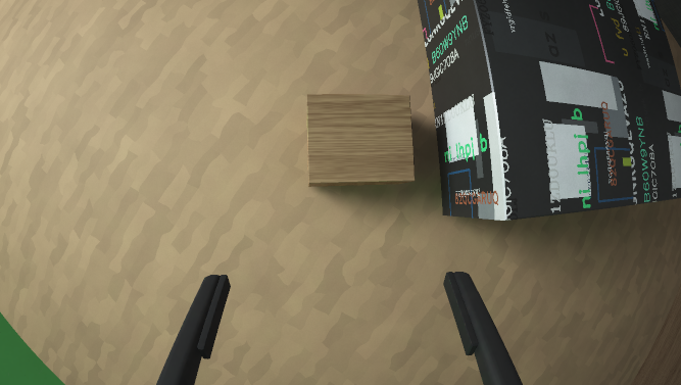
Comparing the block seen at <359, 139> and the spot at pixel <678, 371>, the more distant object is the spot at pixel <678, 371>.
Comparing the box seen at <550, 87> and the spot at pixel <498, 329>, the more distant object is the spot at pixel <498, 329>.
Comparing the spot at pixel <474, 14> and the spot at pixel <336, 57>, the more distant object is the spot at pixel <336, 57>.
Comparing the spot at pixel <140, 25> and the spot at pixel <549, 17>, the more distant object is the spot at pixel <140, 25>.
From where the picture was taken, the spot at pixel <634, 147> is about 15.2 cm away.
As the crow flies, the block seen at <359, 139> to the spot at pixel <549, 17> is 13.2 cm.
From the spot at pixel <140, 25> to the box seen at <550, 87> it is 27.1 cm.
